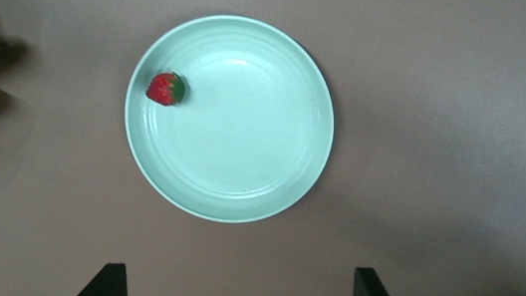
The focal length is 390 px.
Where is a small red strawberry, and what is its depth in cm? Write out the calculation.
Location: (167, 89)
Edge pixels: (152, 81), (183, 96)
Apparent size = √((183 - 152)² + (96 - 81)²) = 34 px
Physical size ≈ 3.2 cm
Distance = focal length · physical size / apparent size = 390 · 3.2 / 34 = 36.7 cm
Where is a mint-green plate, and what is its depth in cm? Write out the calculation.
Location: (234, 153)
Edge pixels: (126, 119), (333, 119)
Apparent size = 333 - 126 = 207 px
Physical size ≈ 19.8 cm
Distance = focal length · physical size / apparent size = 390 · 19.8 / 207 = 37.3 cm
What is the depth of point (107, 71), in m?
0.39
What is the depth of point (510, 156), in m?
0.37
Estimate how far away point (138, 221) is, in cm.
43.0
